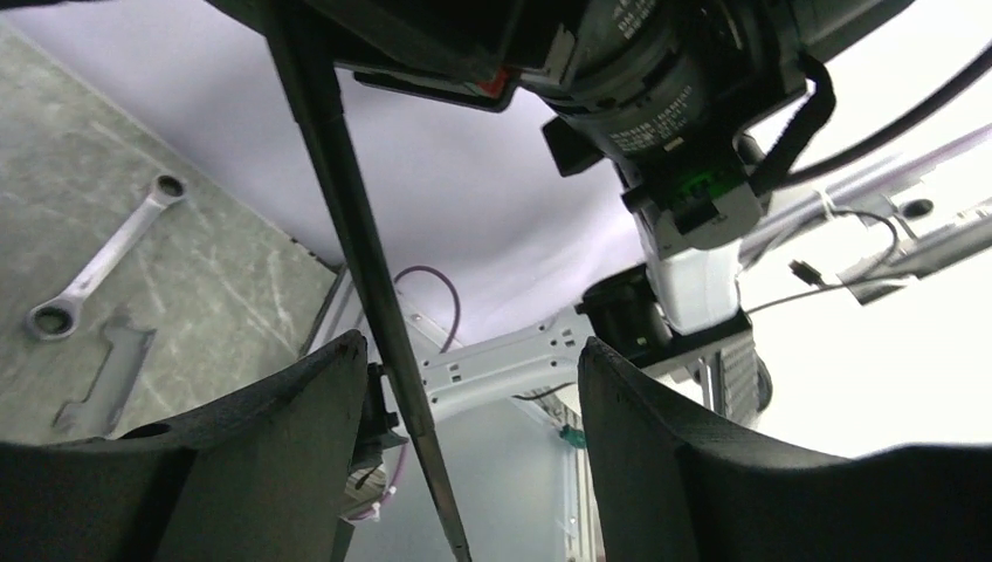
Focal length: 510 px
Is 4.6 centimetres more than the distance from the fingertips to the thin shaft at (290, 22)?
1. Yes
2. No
2
